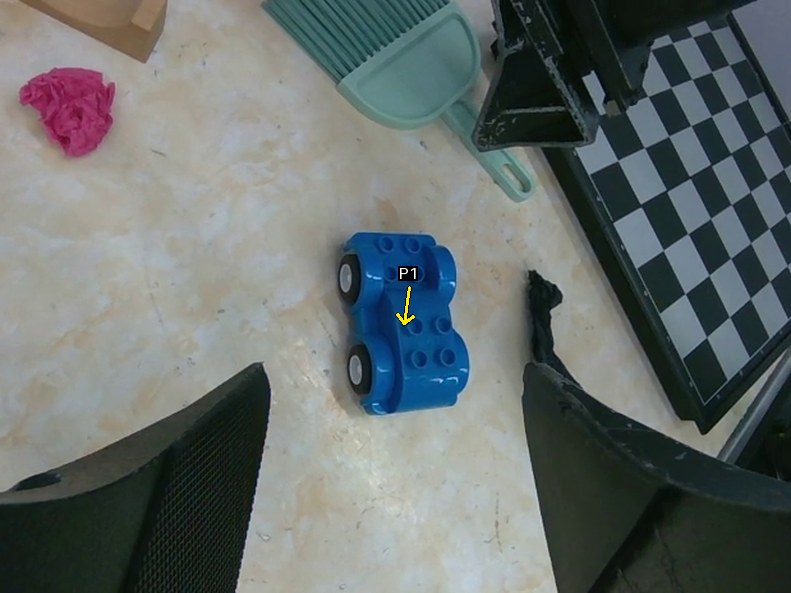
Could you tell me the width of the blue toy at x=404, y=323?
5.2 cm

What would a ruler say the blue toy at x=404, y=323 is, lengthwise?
9.4 cm

